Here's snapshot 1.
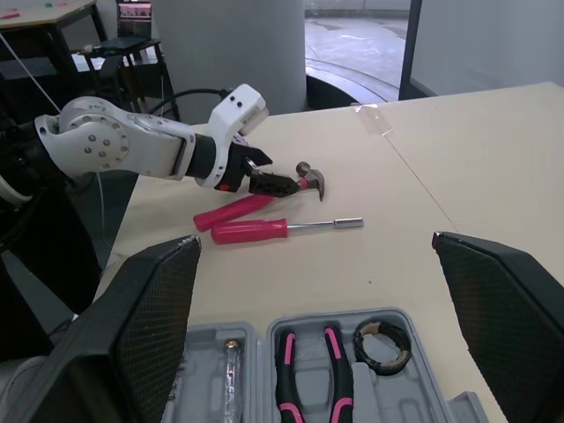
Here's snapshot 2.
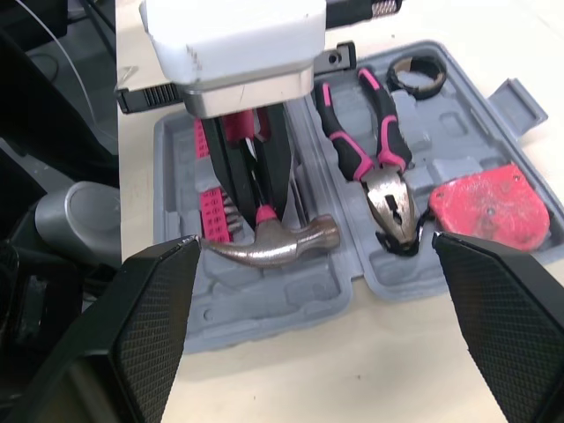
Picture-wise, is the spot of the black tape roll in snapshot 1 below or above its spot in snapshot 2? Below
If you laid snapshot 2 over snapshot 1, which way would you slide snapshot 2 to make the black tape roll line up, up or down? Down
